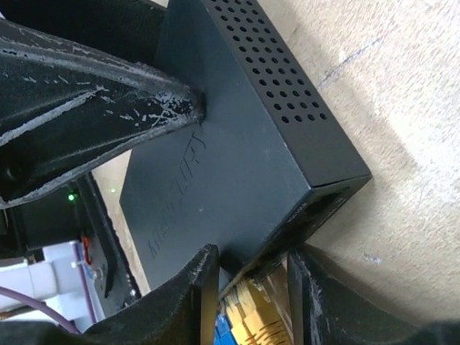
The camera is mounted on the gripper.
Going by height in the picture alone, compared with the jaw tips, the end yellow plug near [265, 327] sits lower.
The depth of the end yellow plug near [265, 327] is 15 centimetres.
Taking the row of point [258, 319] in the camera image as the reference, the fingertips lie above it.
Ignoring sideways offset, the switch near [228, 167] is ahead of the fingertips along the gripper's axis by 2 centimetres.
